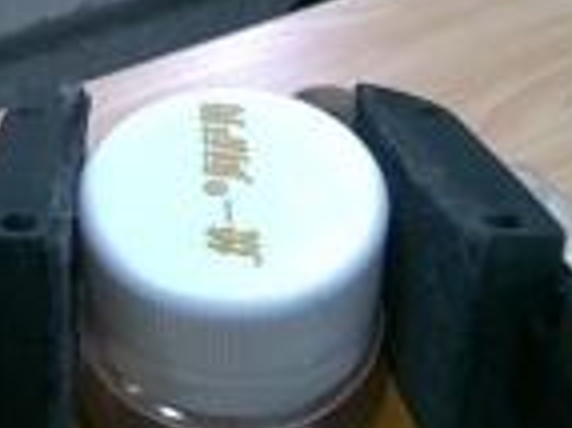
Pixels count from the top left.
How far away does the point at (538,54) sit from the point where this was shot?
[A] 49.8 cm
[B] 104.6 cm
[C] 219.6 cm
A
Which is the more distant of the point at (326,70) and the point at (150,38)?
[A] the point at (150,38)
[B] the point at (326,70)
A
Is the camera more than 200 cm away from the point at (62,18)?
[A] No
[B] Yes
A
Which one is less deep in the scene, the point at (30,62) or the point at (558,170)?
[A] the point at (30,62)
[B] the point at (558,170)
B
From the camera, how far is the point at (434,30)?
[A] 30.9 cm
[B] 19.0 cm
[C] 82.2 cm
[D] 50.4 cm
D
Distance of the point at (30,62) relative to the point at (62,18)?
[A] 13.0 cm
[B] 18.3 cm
A
